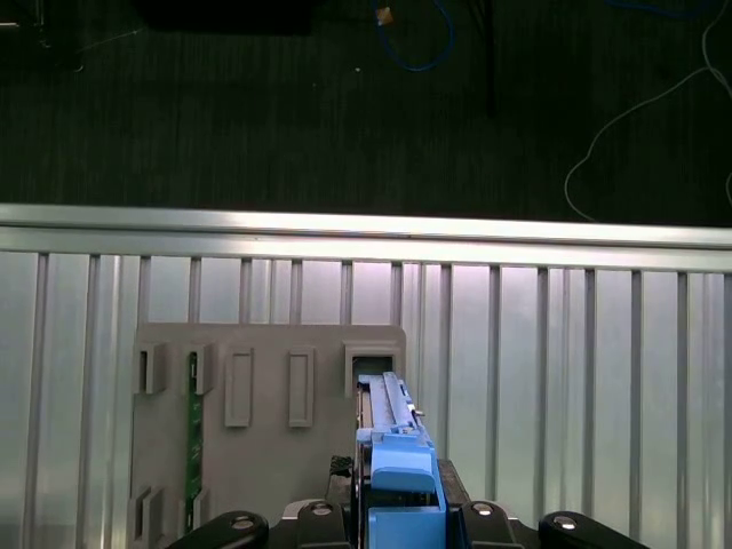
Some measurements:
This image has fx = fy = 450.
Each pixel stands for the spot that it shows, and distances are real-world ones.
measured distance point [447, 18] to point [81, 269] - 118.5 centimeters
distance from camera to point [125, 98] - 116.6 centimeters
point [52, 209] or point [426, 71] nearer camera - point [52, 209]
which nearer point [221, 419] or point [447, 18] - point [221, 419]
